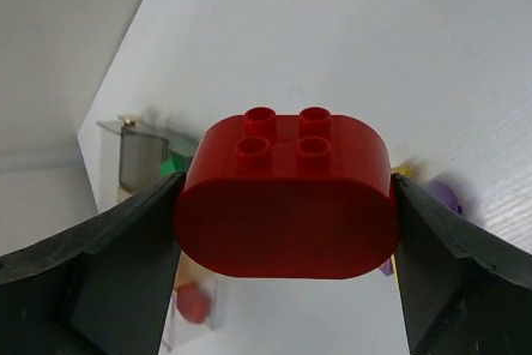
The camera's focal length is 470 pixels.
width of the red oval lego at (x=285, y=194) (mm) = 54
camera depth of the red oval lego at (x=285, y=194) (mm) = 118
